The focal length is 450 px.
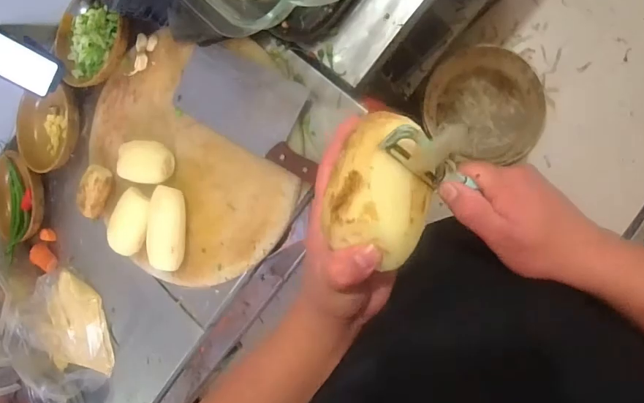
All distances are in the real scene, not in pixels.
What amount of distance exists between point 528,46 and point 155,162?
1.19 meters

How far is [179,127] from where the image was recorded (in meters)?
0.70

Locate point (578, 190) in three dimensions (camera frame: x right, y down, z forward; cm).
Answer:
(79.4, -1.5, 124.5)

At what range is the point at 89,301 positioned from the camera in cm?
80.1

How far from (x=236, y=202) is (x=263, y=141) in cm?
10.5

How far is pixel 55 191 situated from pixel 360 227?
818 millimetres

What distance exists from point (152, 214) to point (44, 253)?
39.5 centimetres

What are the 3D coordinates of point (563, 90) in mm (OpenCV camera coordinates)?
(762, -341, 1248)

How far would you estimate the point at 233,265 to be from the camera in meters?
0.69

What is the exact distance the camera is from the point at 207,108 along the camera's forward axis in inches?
26.86

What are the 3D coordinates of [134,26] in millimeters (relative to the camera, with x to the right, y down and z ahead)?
(-349, -300, 720)

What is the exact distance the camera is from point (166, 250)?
67.7 centimetres

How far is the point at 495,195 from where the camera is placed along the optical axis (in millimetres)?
303

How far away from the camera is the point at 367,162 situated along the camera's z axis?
296 mm

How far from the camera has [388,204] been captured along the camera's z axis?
0.28 meters

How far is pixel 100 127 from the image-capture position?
2.493ft

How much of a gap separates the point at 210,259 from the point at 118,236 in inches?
6.66
